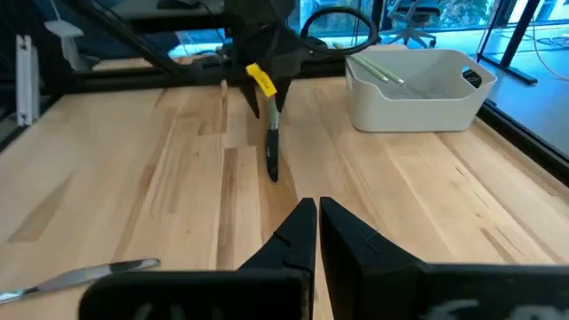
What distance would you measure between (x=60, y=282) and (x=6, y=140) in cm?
31.4

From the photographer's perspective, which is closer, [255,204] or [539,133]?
[255,204]

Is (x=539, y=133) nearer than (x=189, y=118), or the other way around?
(x=189, y=118)

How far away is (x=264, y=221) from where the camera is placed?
1.006ft

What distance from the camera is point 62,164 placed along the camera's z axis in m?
0.38

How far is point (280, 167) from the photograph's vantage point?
37.5cm

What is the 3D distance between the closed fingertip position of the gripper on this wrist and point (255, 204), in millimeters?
225

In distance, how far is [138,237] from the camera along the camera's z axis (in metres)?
0.29

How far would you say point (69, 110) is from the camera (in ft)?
1.64

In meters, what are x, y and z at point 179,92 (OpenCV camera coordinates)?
(-0.212, -0.129, 0.550)

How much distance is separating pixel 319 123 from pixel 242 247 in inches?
9.82

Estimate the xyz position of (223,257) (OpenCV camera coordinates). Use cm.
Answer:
(-6.3, 9.2, 27.3)

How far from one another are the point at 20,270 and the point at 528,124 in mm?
2699

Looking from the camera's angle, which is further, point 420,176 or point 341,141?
point 341,141

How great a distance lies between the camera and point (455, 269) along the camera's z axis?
0.04m

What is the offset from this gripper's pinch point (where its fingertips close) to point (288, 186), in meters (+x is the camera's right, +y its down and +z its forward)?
(-0.012, 0.013, 0.239)

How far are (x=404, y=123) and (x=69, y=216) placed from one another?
43.8 centimetres

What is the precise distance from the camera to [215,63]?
572 millimetres

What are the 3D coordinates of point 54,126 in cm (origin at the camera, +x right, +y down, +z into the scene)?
(-37.9, -5.4, 46.0)

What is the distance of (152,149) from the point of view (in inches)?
16.10

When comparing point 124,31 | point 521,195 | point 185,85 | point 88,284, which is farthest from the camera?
point 185,85

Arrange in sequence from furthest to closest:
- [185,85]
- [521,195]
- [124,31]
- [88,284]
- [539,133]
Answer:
[539,133], [185,85], [124,31], [521,195], [88,284]

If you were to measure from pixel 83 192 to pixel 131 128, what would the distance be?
0.14 m

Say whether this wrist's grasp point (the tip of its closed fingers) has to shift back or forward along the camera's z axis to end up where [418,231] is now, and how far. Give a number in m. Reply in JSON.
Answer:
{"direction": "forward", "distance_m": 0.185}

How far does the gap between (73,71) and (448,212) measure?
673 mm

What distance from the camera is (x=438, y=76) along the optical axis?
19.61 inches

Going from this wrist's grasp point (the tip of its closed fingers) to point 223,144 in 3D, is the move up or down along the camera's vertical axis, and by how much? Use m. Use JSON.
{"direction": "up", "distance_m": 0.041}
